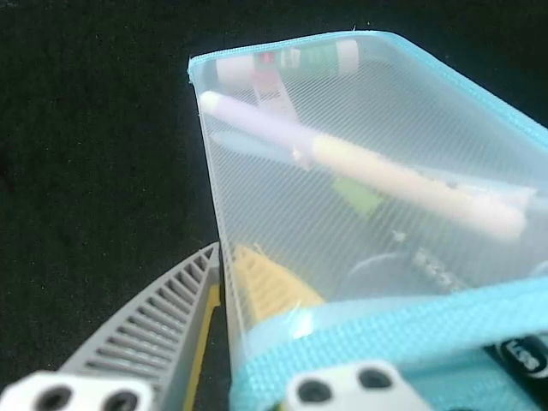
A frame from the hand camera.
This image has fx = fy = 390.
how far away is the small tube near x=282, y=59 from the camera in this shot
21.3 centimetres.

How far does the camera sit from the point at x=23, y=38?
21.6 centimetres.

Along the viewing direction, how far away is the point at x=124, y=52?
21.8 centimetres.

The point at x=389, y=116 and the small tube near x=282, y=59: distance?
6.5 centimetres.

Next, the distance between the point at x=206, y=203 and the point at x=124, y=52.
9.5 centimetres.

